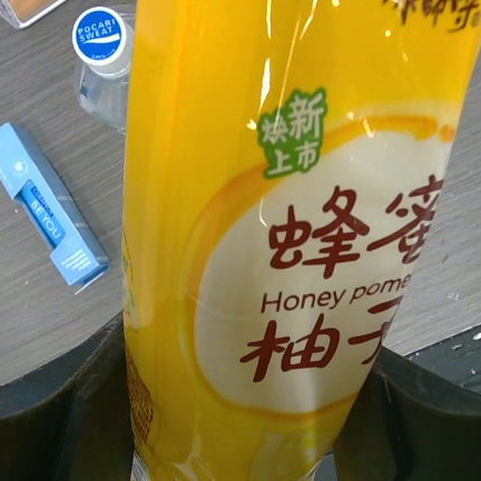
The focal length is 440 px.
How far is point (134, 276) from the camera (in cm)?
7.9
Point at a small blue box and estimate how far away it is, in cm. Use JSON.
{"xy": [26, 173], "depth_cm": 40.3}
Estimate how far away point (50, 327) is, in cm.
44.6
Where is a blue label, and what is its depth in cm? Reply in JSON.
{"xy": [98, 28], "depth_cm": 22.1}
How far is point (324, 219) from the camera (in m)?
0.061
